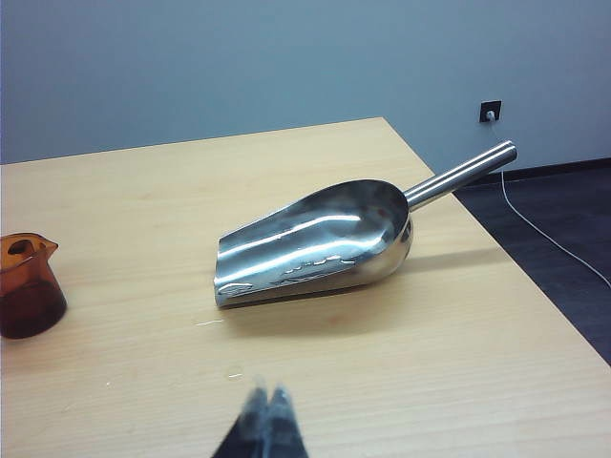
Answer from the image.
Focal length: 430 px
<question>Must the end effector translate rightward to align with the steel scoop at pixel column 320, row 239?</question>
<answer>Yes.</answer>
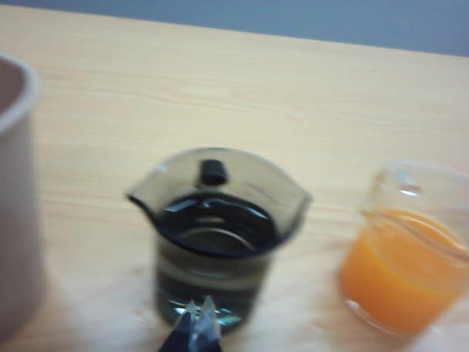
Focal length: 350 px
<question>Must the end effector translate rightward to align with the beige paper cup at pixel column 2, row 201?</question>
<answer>No.</answer>
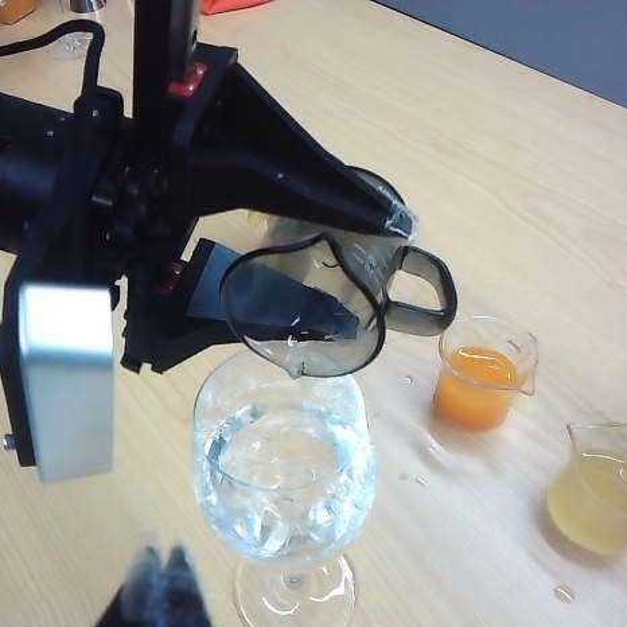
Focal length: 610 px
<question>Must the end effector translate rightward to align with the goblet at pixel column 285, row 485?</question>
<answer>Yes.</answer>
